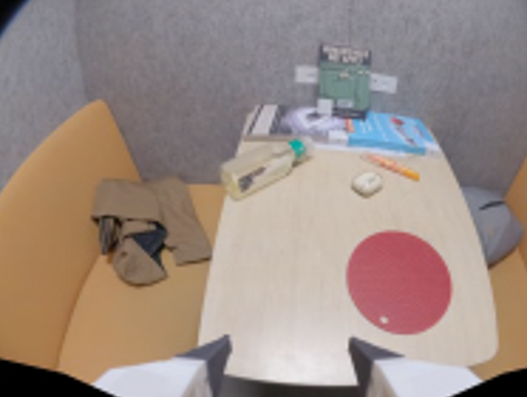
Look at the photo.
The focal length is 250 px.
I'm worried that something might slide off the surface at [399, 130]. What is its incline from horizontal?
3°

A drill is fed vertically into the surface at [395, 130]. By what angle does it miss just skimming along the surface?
88°

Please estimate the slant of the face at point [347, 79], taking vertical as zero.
13°

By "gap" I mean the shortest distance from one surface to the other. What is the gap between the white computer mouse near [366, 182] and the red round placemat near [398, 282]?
0.091 metres

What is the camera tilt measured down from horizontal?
42°

